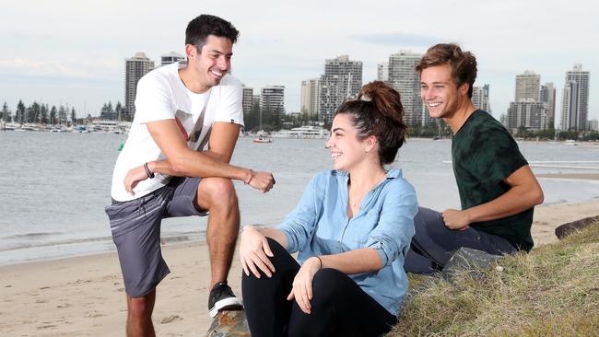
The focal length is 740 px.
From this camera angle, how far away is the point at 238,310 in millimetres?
4070

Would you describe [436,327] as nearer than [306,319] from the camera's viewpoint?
No

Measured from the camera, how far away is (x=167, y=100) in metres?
4.40

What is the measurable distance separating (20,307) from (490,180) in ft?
17.3

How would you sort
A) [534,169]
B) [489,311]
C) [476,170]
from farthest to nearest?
[534,169] → [476,170] → [489,311]

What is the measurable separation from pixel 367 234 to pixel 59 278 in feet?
21.2

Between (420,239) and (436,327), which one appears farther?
(420,239)

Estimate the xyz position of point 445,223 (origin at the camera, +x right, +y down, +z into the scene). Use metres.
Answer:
(0.85, 0.32, 4.34)

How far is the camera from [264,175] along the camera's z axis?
4227mm

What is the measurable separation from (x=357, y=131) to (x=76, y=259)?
7.73 m

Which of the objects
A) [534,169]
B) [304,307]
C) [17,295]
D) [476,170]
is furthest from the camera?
[534,169]

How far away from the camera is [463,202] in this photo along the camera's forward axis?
14.9 feet

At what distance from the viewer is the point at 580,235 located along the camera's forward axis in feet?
21.1

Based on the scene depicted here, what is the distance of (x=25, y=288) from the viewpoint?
328 inches

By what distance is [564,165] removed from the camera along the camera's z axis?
40969mm

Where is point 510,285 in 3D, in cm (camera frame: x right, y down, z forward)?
(109, 61, 384)

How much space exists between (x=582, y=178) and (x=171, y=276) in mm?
24257

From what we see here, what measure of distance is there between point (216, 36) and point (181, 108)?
0.48 metres

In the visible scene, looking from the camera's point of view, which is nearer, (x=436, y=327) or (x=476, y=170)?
(x=436, y=327)

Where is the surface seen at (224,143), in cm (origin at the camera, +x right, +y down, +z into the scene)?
(-46, -16, 458)

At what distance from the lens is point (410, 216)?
3.28 metres

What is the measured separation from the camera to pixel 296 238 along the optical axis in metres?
3.35

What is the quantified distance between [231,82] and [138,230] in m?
1.08
